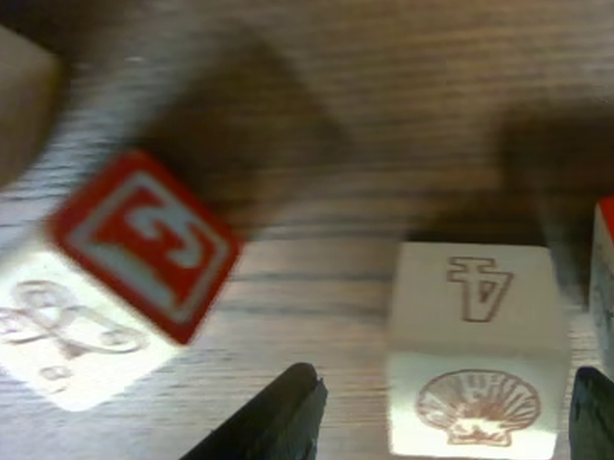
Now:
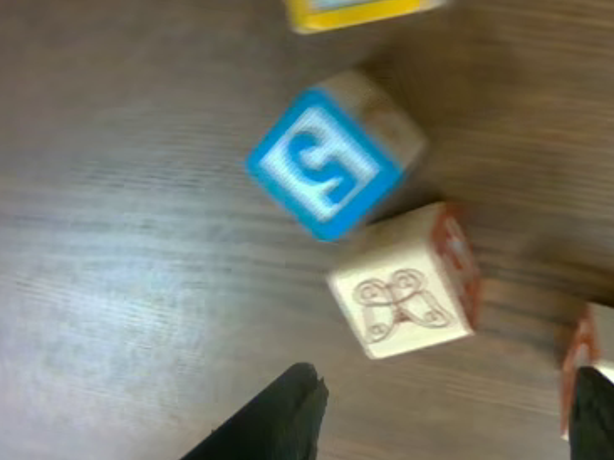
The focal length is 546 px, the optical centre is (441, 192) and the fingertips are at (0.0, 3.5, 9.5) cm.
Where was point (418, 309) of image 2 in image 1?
[87, 333]
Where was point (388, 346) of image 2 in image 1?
[86, 390]
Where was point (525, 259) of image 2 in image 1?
[293, 203]
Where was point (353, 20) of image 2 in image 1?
out of view
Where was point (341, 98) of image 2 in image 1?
out of view
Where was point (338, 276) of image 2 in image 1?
out of view
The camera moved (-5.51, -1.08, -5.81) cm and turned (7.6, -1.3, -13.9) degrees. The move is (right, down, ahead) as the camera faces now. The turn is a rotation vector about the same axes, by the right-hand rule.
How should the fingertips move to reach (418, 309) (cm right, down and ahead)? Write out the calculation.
Match in image 1: (87, 333)
Lens distortion: small
Corrected for the turn = (87, 333) rotated by (-7.6, 1.3, 13.9) degrees = (60, 319)
Shift in x = 60 - 418 = -358 px
Pixels from centre = 60 - 441 = -381 px
Depth = (focal length * move right - pixels from centre * move ahead) / shift = (546 * (-5.51) - (-381) * (-5.81)) / (-358) = (-3008.46 - 2213.61) / (-358) = -5222.07 / (-358) = 14.6 cm
Right of the camera = (x - centre x) * depth / focal length = (418 - 441) * 14.6 / 546 = -0.6 cm
Down from the camera = (y - centre y) * depth / focal length = (309 - 192) * 14.6 / 546 = 3.1 cm
Offset = (right, down, depth) - fingertips = (-0.6, 3.1, 14.6) - (0.0, 3.5, 9.5) = (-0.6, -0.4, 5.1) cm
Between the fingers? no
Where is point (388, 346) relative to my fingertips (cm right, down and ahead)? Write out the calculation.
Match in image 1: (86, 390)
Lens distortion: small
Corrected for the turn = (86, 390) rotated by (-7.6, 1.3, 13.9) degrees = (40, 377)
Shift in x = 40 - 388 = -348 px
Pixels from centre = 40 - 441 = -401 px
Depth = (focal length * move right - pixels from centre * move ahead) / shift = (546 * (-5.51) - (-401) * (-5.81)) / (-348) = (-3008.46 - 2329.81) / (-348) = -5338.27 / (-348) = 15.3 cm
Right of the camera = (x - centre x) * depth / focal length = (388 - 441) * 15.3 / 546 = -1.5 cm
Down from the camera = (y - centre y) * depth / focal length = (346 - 192) * 15.3 / 546 = 4.3 cm
Offset = (right, down, depth) - fingertips = (-1.5, 4.3, 15.3) - (0.0, 3.5, 9.5) = (-1.5, 0.8, 5.8) cm
Between the fingers? no
